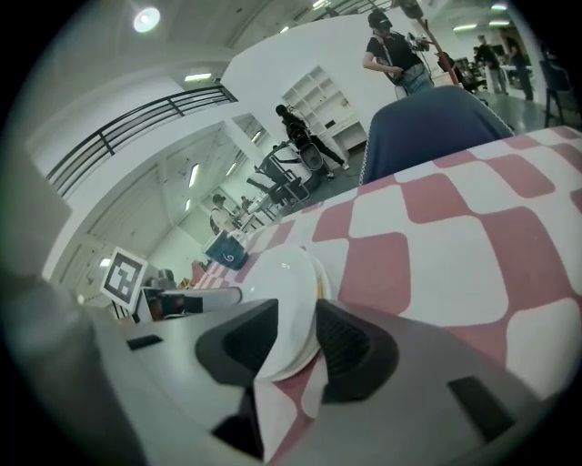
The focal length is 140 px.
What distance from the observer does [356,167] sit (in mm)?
2107

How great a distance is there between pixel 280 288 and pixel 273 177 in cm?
247.8

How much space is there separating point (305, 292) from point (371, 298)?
6.6 cm

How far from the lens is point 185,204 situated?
458.3 cm

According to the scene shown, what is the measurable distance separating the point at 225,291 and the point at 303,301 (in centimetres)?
10.5

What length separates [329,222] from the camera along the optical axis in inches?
8.58

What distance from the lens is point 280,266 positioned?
19.7 cm

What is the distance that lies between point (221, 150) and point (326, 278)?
528.6 cm

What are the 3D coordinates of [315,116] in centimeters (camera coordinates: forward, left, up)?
(235.5, -38.7, 243.8)

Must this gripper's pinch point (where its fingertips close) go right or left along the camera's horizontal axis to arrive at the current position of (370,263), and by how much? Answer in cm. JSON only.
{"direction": "right", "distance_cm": 8.0}

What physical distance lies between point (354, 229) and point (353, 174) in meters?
2.23

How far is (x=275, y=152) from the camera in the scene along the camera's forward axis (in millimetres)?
2248

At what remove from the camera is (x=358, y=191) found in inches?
8.75

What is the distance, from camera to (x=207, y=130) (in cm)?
212.9

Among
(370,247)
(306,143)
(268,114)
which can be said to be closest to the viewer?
(370,247)

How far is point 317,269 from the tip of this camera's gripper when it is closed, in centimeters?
5.9

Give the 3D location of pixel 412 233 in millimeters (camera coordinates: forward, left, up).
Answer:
(112, -114, -1)

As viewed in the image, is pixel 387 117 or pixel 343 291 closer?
pixel 343 291

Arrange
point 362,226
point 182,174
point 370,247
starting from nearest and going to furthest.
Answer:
point 370,247 → point 362,226 → point 182,174

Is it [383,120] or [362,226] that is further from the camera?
[383,120]

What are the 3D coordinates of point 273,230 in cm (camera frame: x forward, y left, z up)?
(35.6, 6.1, 0.5)

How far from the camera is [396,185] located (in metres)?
0.17

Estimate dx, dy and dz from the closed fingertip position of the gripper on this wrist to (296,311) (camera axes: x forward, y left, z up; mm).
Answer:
(23, -7, -28)

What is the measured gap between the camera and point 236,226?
7.737ft

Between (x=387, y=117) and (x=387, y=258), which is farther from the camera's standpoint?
(x=387, y=117)

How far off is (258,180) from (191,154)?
2.43 m

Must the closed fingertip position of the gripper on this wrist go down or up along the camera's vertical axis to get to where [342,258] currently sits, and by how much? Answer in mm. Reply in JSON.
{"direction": "up", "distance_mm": 23}
